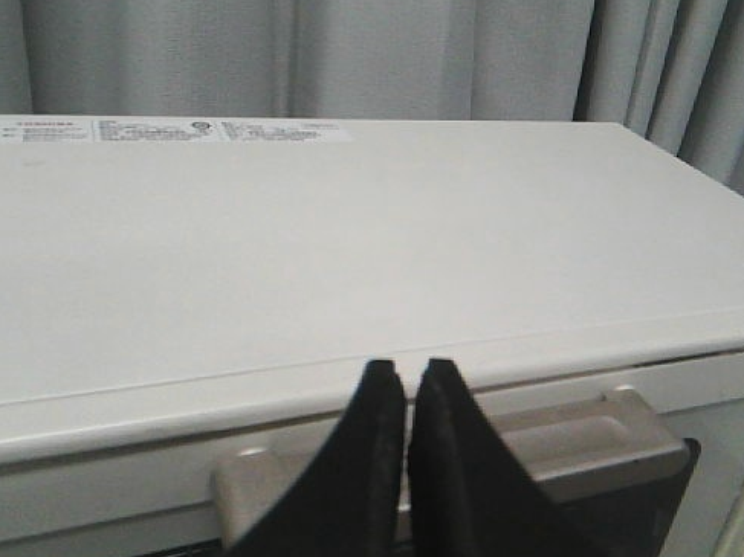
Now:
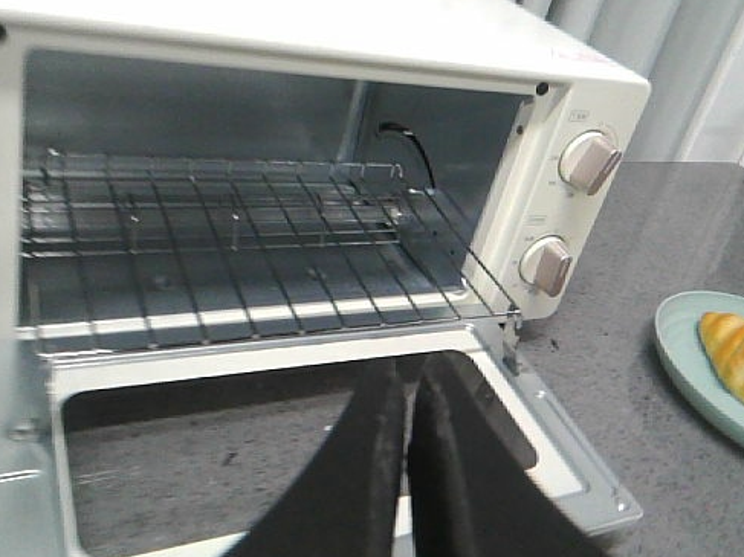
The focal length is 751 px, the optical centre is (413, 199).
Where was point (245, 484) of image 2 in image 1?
out of view
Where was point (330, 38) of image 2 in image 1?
[455, 350]
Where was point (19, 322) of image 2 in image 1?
out of view
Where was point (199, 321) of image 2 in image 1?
out of view
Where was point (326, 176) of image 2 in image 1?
hidden
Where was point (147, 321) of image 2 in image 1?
out of view
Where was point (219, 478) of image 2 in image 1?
out of view
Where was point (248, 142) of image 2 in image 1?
hidden
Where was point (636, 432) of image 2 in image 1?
out of view
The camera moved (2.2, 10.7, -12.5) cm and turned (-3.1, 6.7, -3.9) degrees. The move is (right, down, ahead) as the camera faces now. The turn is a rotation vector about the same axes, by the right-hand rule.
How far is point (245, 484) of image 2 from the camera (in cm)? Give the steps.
Same point in image 1: out of view, so can't triangulate
Estimated depth ≈ 36.7 cm
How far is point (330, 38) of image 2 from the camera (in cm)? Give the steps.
Same point in image 1: (455, 350)
Lens distortion: small
With the camera's turn undone = (455, 350) rotated by (3.1, -6.7, 3.9) degrees = (358, 308)
Disparity in y = 308 - 38 = 270 px
Pixels from centre = 308 - 199 = 109 px
Depth = (focal length × move down - pixels from centre × move ahead) / disparity = (751 × 10.7 - 109 × (-12.5)) / 270 = (8035.7 - (-1362.5)) / 270 = 9398.2 / 270 = 34.8 cm
